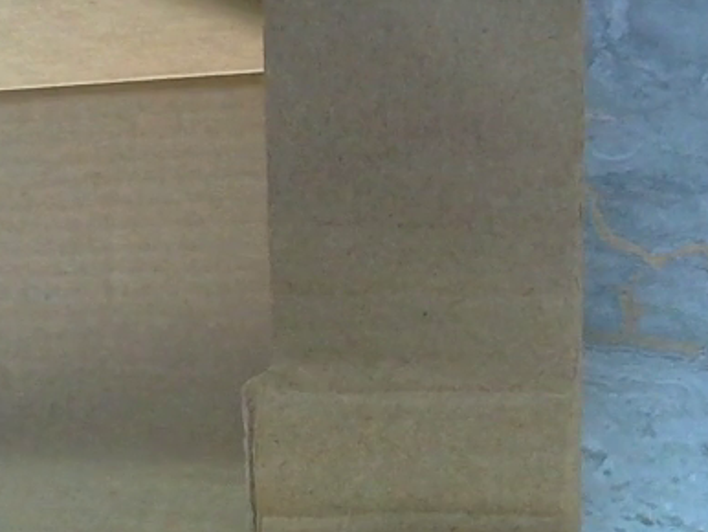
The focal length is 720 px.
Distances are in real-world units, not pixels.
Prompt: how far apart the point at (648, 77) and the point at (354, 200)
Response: 0.057 metres.

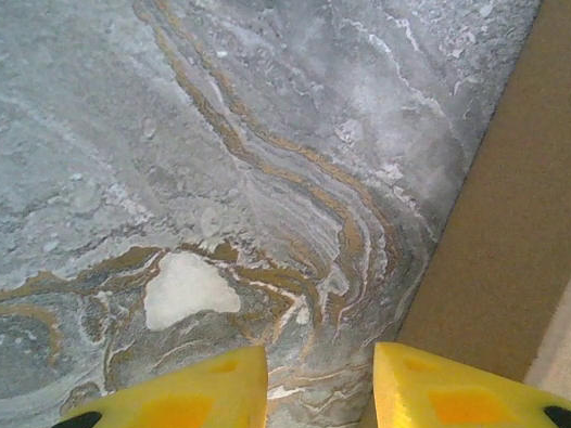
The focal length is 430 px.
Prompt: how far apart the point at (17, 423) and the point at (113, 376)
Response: 0.021 metres.

